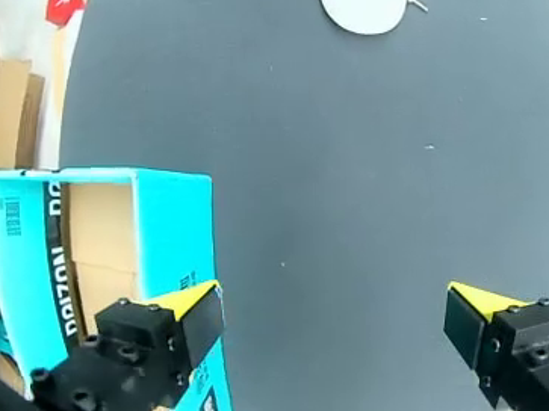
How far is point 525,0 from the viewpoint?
0.820 feet

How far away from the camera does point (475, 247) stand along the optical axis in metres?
0.294

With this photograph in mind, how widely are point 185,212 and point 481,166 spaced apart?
298 mm

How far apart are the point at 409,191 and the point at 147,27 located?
14.32 inches

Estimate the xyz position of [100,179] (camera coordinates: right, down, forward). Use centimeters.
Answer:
(-12.8, -1.6, 20.8)

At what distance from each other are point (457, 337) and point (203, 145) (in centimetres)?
29.6

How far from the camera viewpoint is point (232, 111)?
322 mm

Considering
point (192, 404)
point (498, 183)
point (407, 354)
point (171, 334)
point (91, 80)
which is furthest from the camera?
point (91, 80)

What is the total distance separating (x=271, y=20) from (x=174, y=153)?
7.04 inches

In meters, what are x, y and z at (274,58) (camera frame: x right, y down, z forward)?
(-0.004, -0.153, 0.310)

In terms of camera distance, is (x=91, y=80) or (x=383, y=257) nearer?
(x=383, y=257)

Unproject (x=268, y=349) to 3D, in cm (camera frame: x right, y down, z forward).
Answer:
(-1.3, 16.5, 34.0)

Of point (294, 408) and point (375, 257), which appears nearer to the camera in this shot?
point (375, 257)

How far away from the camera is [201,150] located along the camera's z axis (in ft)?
1.085

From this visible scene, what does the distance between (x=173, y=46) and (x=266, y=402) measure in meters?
0.442

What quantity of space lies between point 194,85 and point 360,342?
33.5cm

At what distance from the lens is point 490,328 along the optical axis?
7.1cm

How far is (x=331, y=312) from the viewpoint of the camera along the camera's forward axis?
0.324m

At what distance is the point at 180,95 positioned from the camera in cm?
33.0

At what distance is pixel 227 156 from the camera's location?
327 millimetres

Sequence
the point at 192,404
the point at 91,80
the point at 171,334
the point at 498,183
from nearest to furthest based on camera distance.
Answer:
the point at 171,334, the point at 192,404, the point at 498,183, the point at 91,80

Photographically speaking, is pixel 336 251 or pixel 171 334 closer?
pixel 171 334

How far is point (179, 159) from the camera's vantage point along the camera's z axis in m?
0.336
